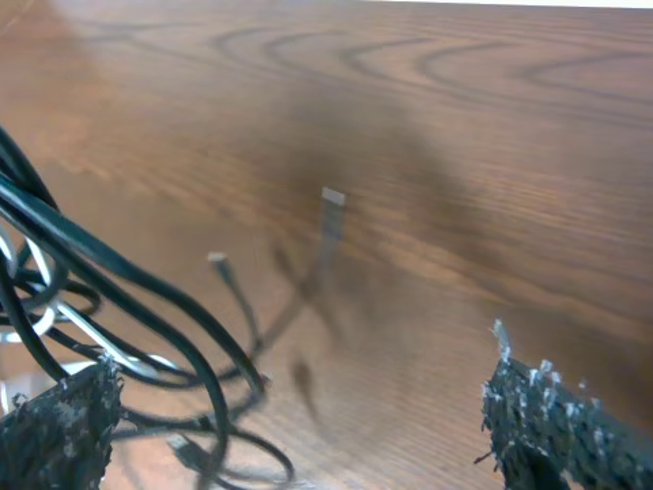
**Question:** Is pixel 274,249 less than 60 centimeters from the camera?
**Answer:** Yes

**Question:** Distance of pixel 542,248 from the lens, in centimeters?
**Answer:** 36.9

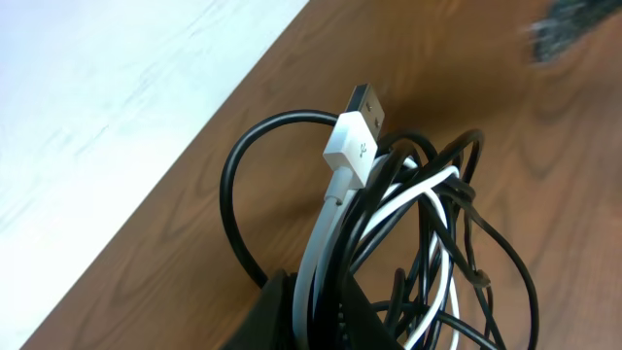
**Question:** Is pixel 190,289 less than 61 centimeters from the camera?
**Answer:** Yes

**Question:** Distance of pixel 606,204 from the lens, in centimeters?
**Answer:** 36.5

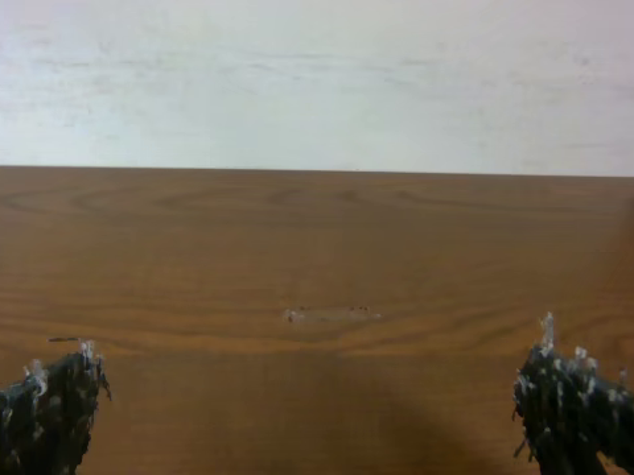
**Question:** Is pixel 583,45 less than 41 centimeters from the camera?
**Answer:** No

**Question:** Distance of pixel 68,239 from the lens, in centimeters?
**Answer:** 43.5

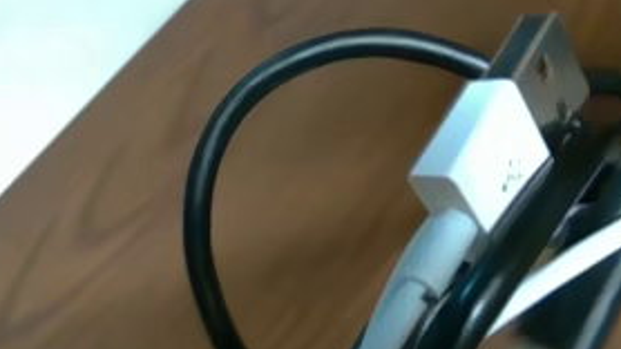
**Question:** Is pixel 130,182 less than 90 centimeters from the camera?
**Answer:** Yes

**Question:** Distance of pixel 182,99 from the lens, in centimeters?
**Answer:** 61.6

